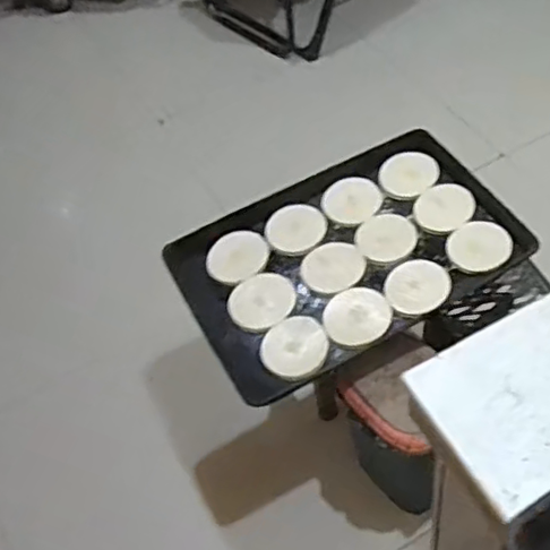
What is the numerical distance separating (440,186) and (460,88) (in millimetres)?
1047

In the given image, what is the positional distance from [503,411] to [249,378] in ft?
1.712

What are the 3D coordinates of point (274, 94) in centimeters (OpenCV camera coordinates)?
(0.8, -62.3, 247.9)

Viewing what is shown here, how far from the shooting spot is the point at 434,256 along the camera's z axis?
4.128ft

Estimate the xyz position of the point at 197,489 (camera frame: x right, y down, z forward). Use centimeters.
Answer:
(-16.0, 46.0, 152.4)

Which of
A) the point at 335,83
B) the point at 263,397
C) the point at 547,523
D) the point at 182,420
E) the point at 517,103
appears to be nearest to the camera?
the point at 547,523

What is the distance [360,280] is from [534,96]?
1.276 meters

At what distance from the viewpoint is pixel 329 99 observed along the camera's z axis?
239.5cm

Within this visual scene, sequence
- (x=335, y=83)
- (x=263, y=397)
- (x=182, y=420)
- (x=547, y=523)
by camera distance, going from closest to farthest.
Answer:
(x=547, y=523)
(x=263, y=397)
(x=182, y=420)
(x=335, y=83)

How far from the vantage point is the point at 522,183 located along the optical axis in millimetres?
1874

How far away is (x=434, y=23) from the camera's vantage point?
2.492 m

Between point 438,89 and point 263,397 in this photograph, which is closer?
point 263,397

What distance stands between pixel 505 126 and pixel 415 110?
30.5 centimetres

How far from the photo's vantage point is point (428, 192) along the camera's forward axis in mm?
1356

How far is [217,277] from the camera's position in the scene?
1.322 meters

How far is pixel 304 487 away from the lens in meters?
1.467

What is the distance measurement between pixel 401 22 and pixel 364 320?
1.715m

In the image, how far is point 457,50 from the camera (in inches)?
93.37

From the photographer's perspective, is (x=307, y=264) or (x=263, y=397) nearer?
(x=263, y=397)

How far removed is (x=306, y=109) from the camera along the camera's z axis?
2.398m

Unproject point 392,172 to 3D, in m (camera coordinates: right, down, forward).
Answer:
(0.240, -0.207, 1.405)

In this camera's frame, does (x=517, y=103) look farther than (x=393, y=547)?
Yes

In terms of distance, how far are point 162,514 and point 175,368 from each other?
0.356m
